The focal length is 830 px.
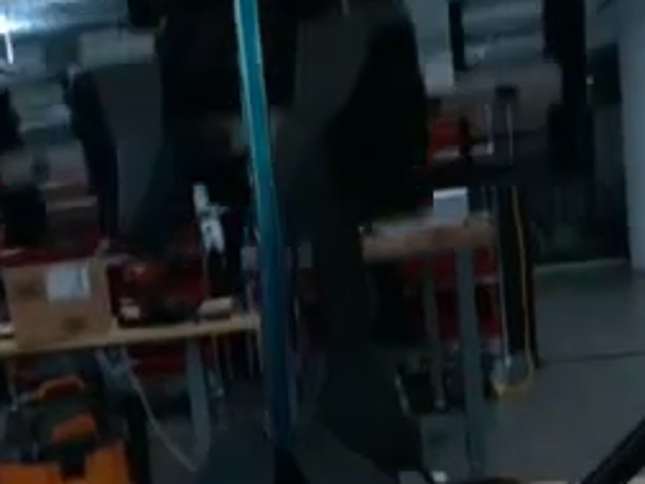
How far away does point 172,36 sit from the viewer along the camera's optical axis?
24.8cm

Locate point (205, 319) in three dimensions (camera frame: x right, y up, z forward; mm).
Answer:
(-415, -273, 2860)

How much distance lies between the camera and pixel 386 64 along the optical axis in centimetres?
22.5

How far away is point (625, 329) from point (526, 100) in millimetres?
4781

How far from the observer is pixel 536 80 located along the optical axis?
24.4cm

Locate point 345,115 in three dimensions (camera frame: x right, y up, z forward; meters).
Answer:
(0.005, 0.031, 0.214)

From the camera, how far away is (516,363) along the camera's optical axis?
3.95 metres

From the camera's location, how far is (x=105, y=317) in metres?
2.77

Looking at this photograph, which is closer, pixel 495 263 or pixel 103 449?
pixel 103 449

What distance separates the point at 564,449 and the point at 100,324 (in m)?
1.78

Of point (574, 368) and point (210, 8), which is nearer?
point (210, 8)

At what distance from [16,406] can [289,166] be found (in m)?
2.97

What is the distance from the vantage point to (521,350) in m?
3.98

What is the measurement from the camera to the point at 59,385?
9.554ft

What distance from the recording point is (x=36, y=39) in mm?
4927

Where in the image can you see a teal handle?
(258, 143)

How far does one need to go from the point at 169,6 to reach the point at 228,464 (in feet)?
0.63

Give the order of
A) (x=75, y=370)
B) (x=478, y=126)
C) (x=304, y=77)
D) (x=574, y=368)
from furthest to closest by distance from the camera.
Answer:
(x=574, y=368) → (x=75, y=370) → (x=478, y=126) → (x=304, y=77)
